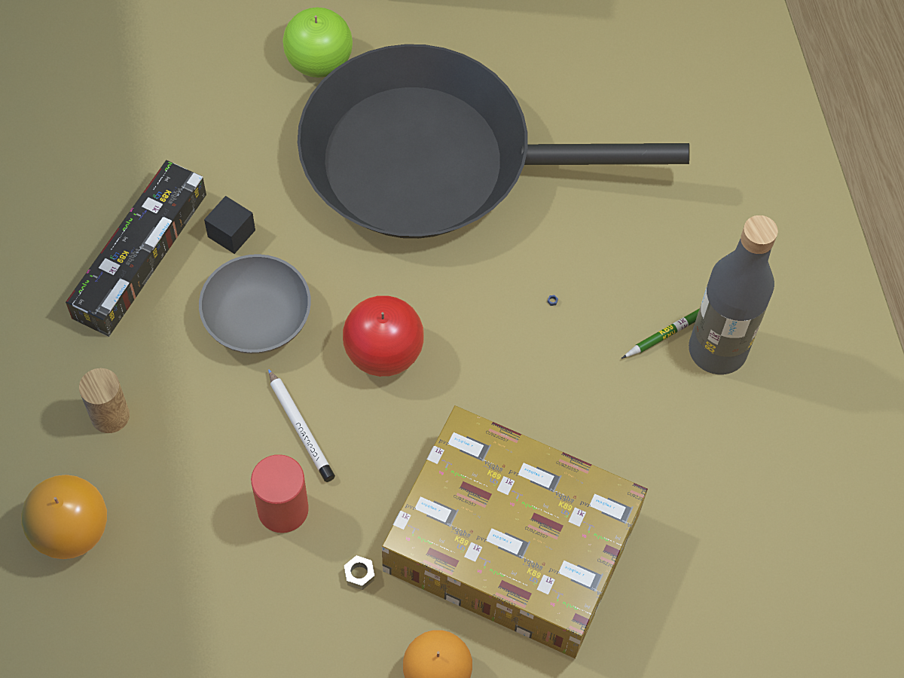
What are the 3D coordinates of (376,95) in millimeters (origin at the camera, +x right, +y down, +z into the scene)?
(-82, -264, 1829)

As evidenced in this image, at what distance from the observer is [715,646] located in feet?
5.115

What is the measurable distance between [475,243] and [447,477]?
300 mm

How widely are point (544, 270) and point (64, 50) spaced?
1.924ft

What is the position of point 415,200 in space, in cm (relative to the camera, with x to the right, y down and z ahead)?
(-3.8, -14.5, 176.9)

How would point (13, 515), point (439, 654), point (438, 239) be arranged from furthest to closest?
1. point (438, 239)
2. point (13, 515)
3. point (439, 654)

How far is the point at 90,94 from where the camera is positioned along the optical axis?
1826 mm

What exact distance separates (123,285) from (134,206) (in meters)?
0.091

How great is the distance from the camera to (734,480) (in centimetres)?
163.6

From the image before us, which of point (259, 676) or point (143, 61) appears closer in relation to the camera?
point (259, 676)

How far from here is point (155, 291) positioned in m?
1.716

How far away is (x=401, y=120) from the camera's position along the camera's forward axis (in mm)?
1815

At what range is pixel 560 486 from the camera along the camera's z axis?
155.6 centimetres

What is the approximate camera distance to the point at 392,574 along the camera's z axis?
62.21 inches

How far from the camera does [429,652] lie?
149.2 centimetres

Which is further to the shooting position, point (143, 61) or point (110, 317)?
point (143, 61)

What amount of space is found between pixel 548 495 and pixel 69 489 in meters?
0.438
